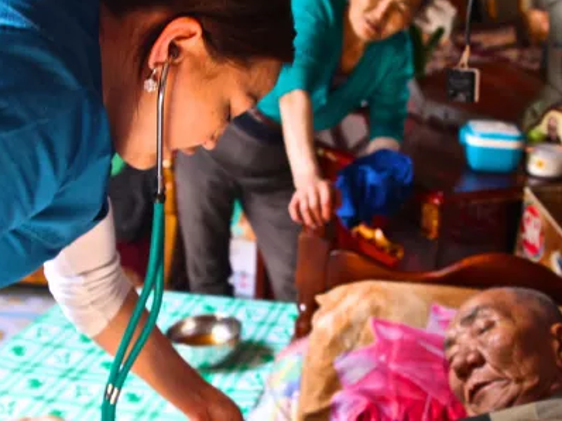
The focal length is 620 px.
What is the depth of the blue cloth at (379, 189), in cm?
143.6
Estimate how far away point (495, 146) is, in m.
1.972
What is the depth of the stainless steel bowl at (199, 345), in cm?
127.2
